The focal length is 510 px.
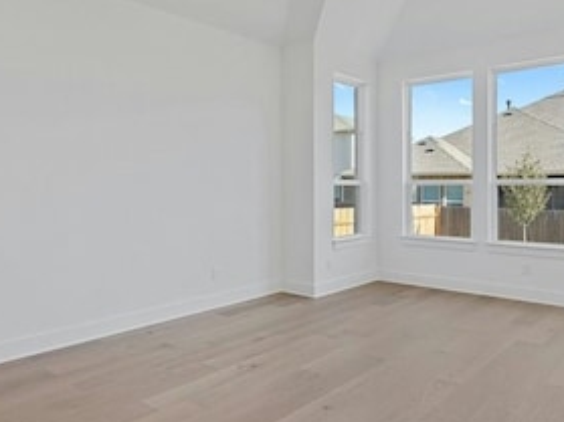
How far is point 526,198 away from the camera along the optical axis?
19.1 feet

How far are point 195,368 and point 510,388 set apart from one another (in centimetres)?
195

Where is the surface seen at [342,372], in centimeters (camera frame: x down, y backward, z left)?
(105, -348, -37)

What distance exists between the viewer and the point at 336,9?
512 centimetres

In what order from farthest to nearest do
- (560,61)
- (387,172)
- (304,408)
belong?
(387,172), (560,61), (304,408)

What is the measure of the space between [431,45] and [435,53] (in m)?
0.14

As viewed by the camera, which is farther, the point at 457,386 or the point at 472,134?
the point at 472,134

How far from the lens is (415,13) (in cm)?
564

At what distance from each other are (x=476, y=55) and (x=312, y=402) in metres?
4.50

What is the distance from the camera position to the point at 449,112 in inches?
244

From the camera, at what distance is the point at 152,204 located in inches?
175

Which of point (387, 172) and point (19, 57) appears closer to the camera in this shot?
point (19, 57)

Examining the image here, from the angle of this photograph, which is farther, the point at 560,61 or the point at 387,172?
the point at 387,172

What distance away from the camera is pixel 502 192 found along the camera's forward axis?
5977mm

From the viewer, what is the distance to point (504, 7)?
17.3ft

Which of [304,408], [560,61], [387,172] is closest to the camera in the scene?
[304,408]

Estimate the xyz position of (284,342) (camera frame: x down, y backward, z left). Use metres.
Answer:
(1.01, -4.08, 0.02)

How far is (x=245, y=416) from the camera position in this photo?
279cm

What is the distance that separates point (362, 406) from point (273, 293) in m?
2.80

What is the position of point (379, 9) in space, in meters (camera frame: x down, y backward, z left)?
(-2.16, -5.48, -0.99)

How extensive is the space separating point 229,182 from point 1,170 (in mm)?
2300

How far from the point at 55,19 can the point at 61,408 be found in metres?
2.73

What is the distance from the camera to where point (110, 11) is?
13.2ft
